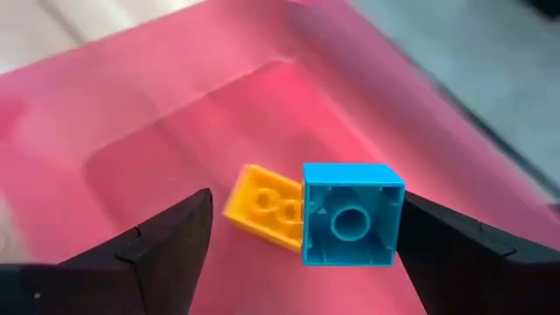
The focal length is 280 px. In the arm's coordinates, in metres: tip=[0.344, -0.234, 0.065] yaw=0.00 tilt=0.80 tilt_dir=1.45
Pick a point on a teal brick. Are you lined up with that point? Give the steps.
Teal brick: pixel (353, 213)
Going straight down, the gripper lands at: (305, 203)
Offset right in the picture ~ 0.013 m
Offset up in the picture ~ -0.007 m
Picture right, in the arm's axes = (cos(yaw), sin(yaw)) = (cos(0.00), sin(0.00)) = (1.000, 0.000)
Picture up, in the arm's axes = (-sin(yaw), cos(yaw)) = (0.000, 1.000)
Move = offset right * picture right + offset up * picture up = 0.013 * (1.000, 0.000) + (-0.007) * (0.000, 1.000) = (0.013, -0.007) m
Goal = tip + move = (0.344, -0.234) + (0.013, -0.007) = (0.357, -0.241) m
Distance to move = sqrt(0.013**2 + (-0.007)**2) = 0.015 m
Lined up (within 0.02 m)? 0.015 < 0.02, so yes
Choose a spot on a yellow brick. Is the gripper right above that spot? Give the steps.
Yellow brick: pixel (265, 207)
Going straight down, the gripper lands at: (305, 203)
Offset right in the picture ~ -0.012 m
Offset up in the picture ~ 0.010 m
Picture right, in the arm's axes = (cos(yaw), sin(yaw)) = (cos(0.00), sin(0.00)) = (1.000, 0.000)
Picture up, in the arm's axes = (-sin(yaw), cos(yaw)) = (0.000, 1.000)
Move = offset right * picture right + offset up * picture up = -0.012 * (1.000, 0.000) + 0.010 * (0.000, 1.000) = (-0.012, 0.010) m
Goal = tip + move = (0.344, -0.234) + (-0.012, 0.010) = (0.332, -0.224) m
Distance to move = sqrt((-0.012)**2 + 0.010**2) = 0.016 m
Lined up (within 0.02 m)? 0.016 < 0.02, so yes
